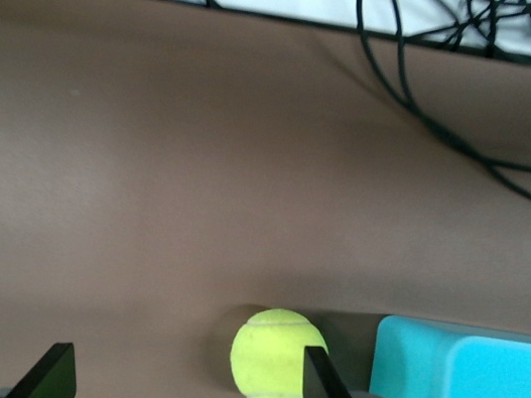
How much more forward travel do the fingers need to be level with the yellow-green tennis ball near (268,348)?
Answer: Roughly 0.086 m ahead of the tips.
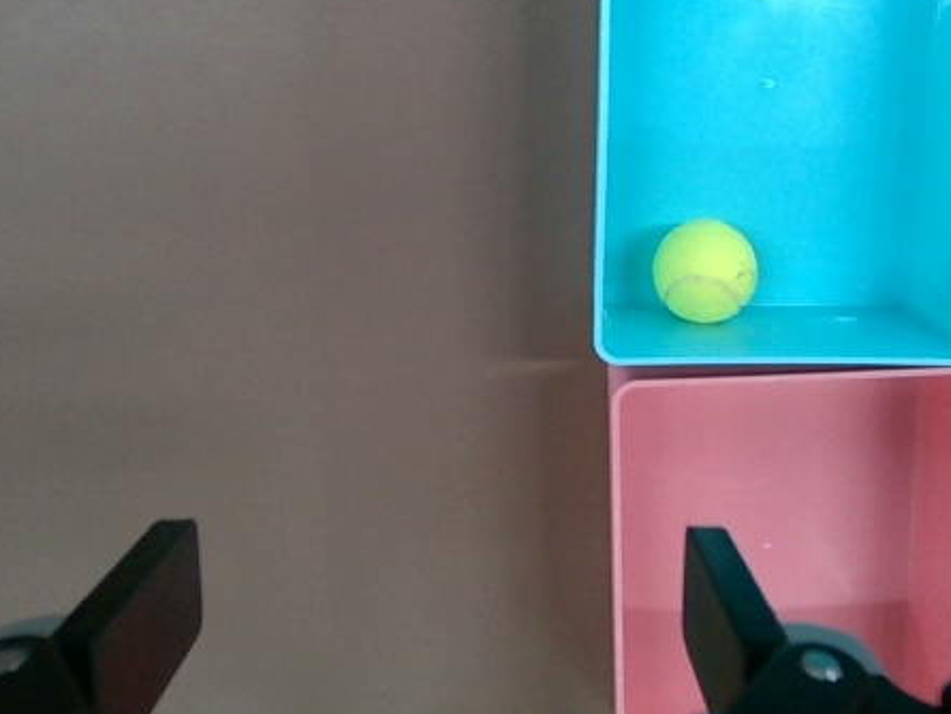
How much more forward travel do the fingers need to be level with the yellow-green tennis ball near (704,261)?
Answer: Roughly 0.345 m ahead of the tips.
